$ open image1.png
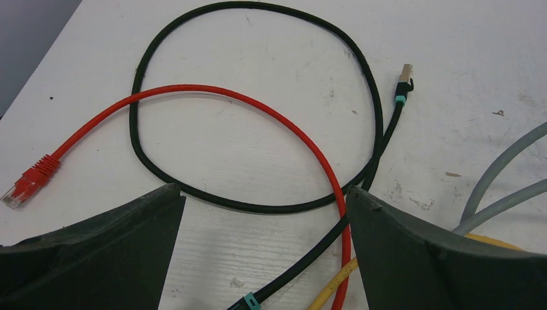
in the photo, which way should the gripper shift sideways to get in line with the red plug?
left
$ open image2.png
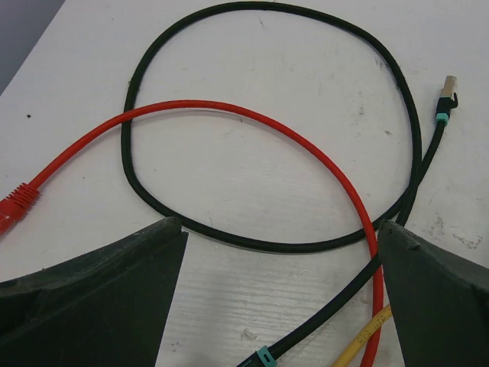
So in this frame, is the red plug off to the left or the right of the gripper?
left
